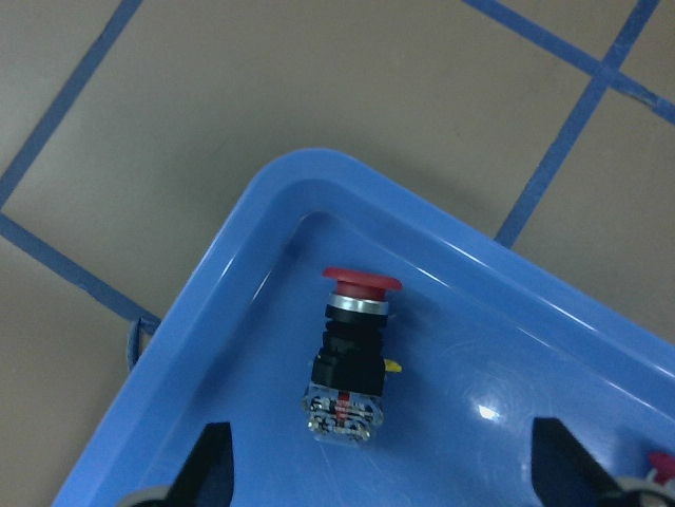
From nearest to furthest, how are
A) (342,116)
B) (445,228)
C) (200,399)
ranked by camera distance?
(445,228) → (200,399) → (342,116)

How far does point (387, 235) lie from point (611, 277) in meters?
0.115

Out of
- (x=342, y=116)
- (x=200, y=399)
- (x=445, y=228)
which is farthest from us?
(x=342, y=116)

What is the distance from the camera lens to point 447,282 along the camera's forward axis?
0.779ft

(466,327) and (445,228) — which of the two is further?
(466,327)

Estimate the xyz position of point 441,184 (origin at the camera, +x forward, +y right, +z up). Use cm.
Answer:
(25.1, 5.1, 3.5)

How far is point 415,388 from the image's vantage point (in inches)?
9.09

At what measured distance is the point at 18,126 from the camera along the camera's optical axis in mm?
259

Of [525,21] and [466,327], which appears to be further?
[525,21]

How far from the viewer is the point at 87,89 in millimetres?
262

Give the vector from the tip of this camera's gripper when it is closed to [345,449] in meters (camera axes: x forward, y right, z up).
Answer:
(0.069, -0.010, -0.034)

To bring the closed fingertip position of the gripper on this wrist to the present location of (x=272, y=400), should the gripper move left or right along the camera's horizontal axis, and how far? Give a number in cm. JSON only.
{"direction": "left", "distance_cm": 4.5}

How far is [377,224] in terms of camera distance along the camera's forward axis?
230 millimetres

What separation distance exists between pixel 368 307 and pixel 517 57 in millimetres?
159

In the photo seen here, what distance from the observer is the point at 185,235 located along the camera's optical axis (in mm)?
249

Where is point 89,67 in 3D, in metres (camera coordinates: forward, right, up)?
(0.264, -0.137, 0.101)

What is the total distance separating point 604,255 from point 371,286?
0.403 ft

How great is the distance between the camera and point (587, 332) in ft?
0.689

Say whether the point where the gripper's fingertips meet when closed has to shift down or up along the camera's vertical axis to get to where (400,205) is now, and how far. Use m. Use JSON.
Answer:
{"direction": "up", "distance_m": 0.079}

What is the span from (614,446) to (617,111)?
0.168 metres

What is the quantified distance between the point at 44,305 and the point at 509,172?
0.808 feet

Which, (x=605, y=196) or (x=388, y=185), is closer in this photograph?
(x=388, y=185)

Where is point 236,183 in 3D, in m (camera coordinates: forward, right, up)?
(0.253, -0.055, 0.036)

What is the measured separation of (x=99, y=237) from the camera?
0.250 m

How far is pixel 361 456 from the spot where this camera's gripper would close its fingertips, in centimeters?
7.8

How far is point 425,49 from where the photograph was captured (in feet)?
0.860

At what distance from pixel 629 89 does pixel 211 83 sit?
8.75 inches
